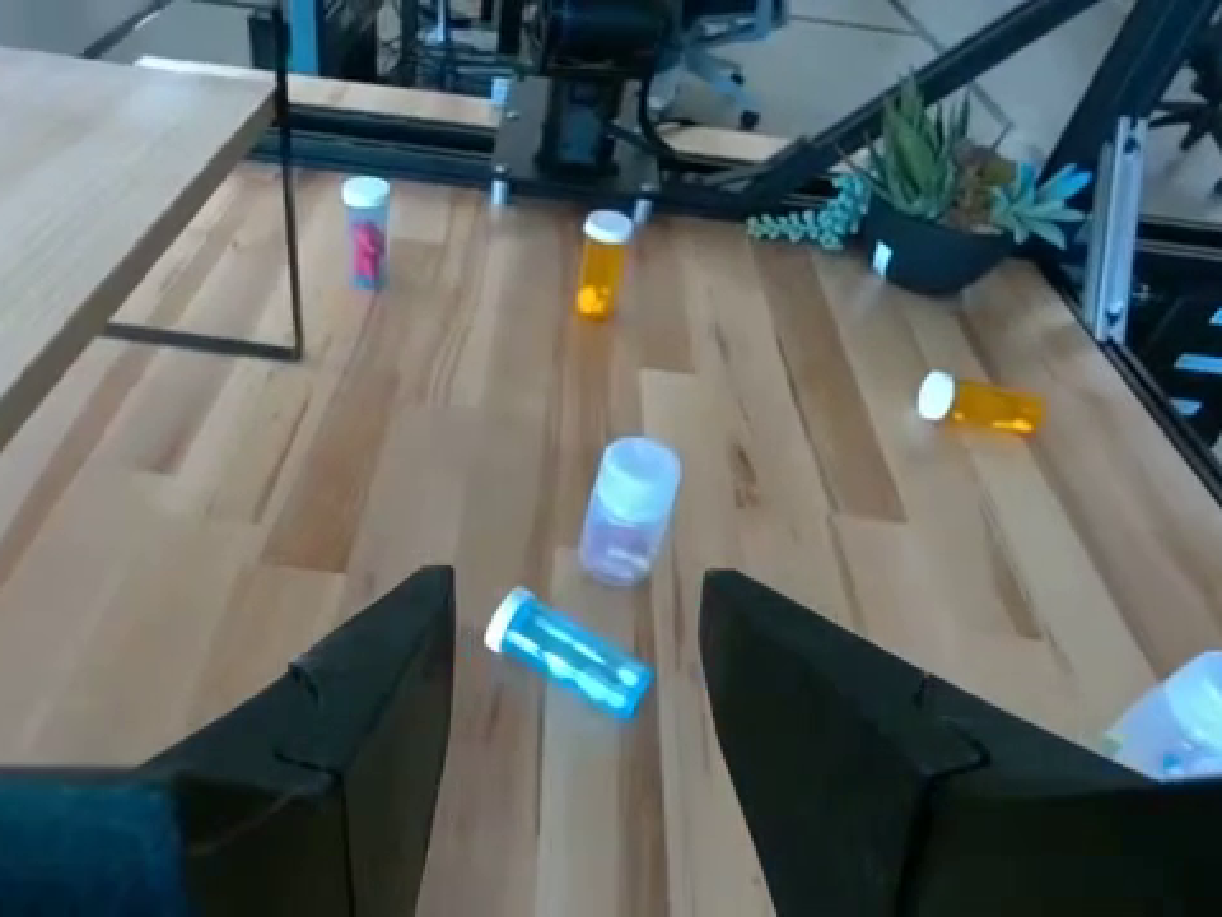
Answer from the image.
If the gripper always grabs whichever remaining object is closest to the camera, would it grab the bottle @ (530, 632) earlier than the white cap @ (609, 227)?
A) no
B) yes
B) yes

In a depth map coloured red for near and blue for far, would the white cap @ (609, 227) be bluer than the bottle @ (530, 632)?
A) no
B) yes
B) yes

